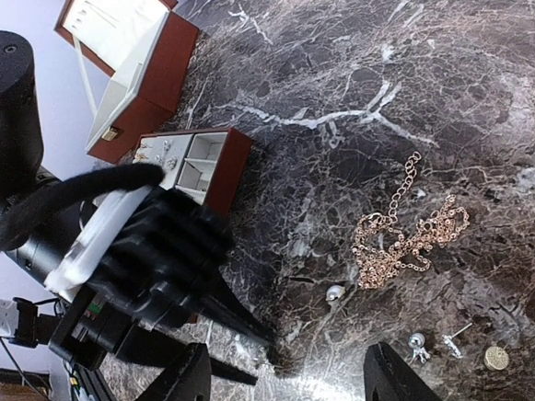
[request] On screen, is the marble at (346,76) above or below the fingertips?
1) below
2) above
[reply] 2
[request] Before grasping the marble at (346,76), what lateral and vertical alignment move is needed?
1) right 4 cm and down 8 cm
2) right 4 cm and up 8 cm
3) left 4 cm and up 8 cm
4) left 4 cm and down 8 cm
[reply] 2
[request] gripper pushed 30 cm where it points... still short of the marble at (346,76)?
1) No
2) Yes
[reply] 1
